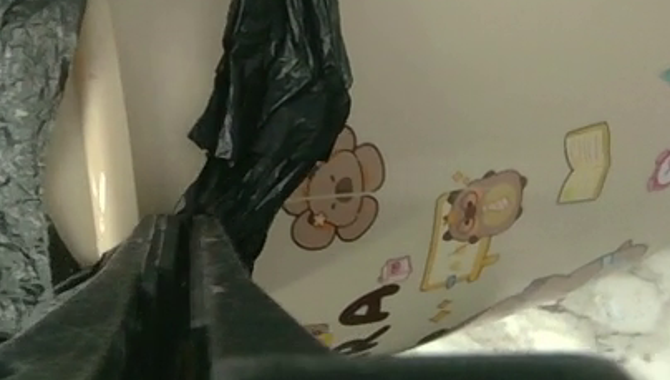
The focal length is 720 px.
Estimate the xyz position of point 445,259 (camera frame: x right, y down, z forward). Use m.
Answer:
(0.030, 0.019, 0.213)

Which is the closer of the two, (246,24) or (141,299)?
(141,299)

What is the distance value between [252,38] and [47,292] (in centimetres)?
7.4

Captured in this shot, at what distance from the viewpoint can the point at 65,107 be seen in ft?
0.475

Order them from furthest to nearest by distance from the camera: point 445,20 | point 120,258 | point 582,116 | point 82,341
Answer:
1. point 582,116
2. point 445,20
3. point 120,258
4. point 82,341

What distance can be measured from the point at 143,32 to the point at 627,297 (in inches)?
10.79

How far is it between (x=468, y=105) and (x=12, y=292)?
0.409ft

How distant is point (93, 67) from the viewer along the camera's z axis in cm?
14.2

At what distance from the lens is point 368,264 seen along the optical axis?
198 mm

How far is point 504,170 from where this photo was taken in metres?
0.209

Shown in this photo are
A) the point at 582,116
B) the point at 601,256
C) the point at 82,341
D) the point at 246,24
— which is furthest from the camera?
the point at 601,256

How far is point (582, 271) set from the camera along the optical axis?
0.269m

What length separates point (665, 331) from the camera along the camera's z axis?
33.4 cm

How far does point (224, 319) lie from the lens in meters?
0.089

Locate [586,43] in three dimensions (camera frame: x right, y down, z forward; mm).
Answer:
(69, -41, 213)

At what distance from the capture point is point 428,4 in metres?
0.184

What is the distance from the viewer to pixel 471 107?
0.642 feet

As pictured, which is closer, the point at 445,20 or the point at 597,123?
the point at 445,20

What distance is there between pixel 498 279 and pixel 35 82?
154 millimetres

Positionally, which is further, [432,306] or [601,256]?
[601,256]

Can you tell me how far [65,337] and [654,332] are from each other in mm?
311

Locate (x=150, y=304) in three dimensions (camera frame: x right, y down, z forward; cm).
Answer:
(-2.6, 1.6, 9.8)
